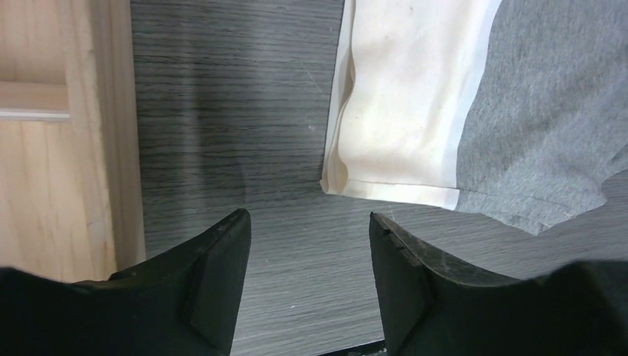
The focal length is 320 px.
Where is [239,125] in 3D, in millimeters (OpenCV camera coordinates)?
(-33, -24, 141)

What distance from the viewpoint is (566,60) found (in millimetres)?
183

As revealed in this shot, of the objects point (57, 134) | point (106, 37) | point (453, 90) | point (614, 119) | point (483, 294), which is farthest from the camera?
point (614, 119)

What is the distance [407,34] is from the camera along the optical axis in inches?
5.86

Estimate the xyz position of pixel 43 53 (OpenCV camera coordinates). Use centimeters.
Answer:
(-9.1, -4.3, 10.7)

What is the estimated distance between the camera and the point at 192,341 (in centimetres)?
7.8

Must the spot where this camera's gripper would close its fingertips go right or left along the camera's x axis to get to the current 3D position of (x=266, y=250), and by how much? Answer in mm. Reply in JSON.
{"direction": "left", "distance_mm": 23}

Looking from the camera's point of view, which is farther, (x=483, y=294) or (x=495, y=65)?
(x=495, y=65)

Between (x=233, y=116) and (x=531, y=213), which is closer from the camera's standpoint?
(x=233, y=116)

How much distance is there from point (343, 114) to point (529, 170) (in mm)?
128

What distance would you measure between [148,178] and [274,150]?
0.184 ft

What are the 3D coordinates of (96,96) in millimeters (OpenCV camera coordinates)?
(-53, -21, 78)

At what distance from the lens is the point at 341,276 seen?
0.194 meters

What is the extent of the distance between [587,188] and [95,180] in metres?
0.279

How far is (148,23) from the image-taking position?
117mm

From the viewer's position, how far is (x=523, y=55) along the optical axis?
17.2 cm

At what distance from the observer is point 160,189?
141mm

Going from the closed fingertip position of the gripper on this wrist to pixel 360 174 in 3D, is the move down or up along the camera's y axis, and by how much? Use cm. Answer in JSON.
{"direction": "up", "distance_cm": 2.1}

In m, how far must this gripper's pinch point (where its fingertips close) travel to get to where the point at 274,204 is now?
0.022

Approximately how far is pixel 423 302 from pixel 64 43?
0.102m

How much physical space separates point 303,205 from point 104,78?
0.105 meters

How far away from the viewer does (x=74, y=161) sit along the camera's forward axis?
122 mm

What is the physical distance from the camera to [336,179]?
0.166 meters

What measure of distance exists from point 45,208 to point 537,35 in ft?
0.810

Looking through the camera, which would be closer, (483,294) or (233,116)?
(483,294)

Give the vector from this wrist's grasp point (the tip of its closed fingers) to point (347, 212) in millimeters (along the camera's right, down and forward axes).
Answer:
(21, 0, 28)

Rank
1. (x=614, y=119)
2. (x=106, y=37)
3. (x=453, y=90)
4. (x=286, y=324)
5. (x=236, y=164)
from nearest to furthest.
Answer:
(x=106, y=37), (x=236, y=164), (x=453, y=90), (x=286, y=324), (x=614, y=119)
